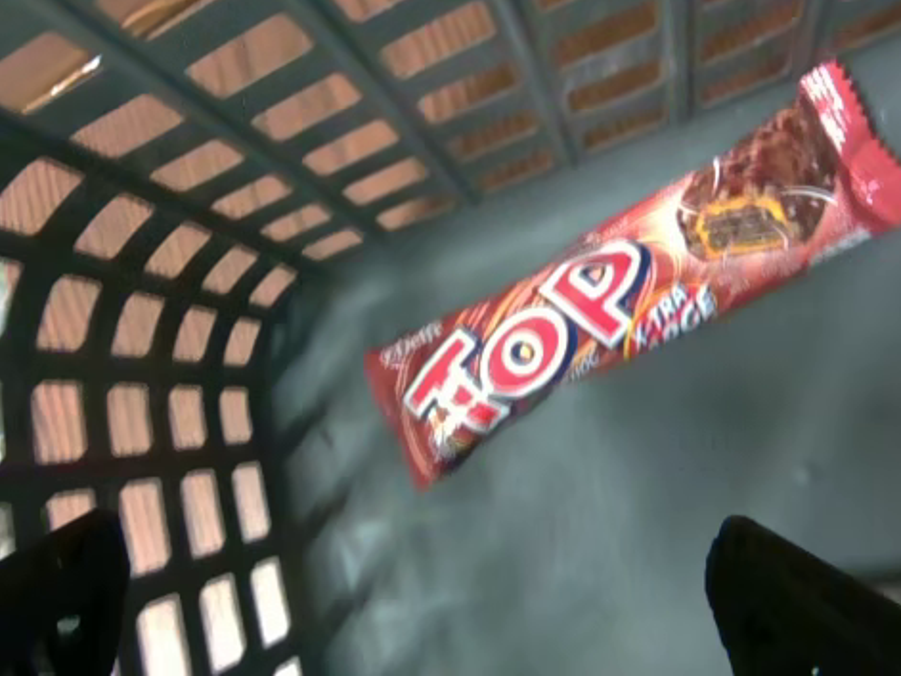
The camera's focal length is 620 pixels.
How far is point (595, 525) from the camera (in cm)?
20.9
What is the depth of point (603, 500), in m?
0.209
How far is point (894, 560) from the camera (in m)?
0.177
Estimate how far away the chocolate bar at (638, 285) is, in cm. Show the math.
Actual span: about 17.8 cm
Opposite edges: (399, 438), (874, 136)
Span in pixels = sqrt((874 - 399)^2 + (438 - 136)^2) = 563 px
Distance = focal length * actual span / span in pixels = 620 * 17.8 / 563 = 19.6 cm
